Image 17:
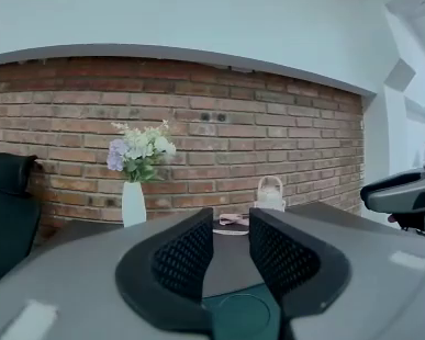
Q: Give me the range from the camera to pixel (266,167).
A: around 74.7 cm
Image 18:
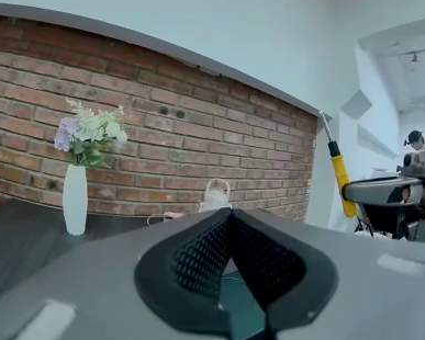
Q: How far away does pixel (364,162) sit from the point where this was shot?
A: around 182.0 cm
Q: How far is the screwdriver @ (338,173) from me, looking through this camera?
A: around 19.9 cm
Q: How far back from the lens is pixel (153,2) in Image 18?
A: around 38.6 cm
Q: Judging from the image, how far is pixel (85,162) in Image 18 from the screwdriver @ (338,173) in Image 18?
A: around 57.7 cm
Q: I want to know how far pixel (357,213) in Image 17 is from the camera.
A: around 96.8 cm
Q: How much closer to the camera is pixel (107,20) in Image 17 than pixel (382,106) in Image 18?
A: 135.4 cm
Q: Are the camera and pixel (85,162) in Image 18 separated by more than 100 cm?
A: nope
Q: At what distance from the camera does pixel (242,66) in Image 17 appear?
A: around 59.0 cm
